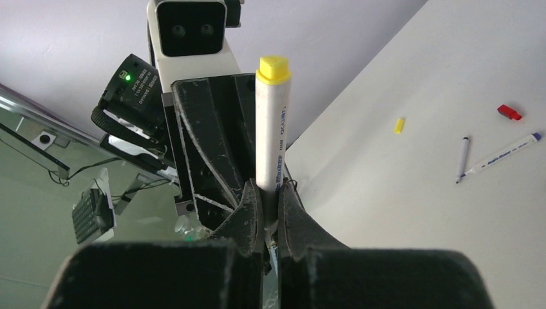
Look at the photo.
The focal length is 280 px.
(1) Find out if the surface at 349,89 is farther than 150cm from the camera
True or false?
Solution: false
(2) How much distance separates the camera from the surface at 297,136? (in centimeters) A rough figure will do. Tell me briefly.
Solution: Roughly 96cm.
(3) For this image, determine the depth of the surface at 214,188. (in centimeters) A rough figure will do. Tell me briefly.
Solution: Close to 19cm.
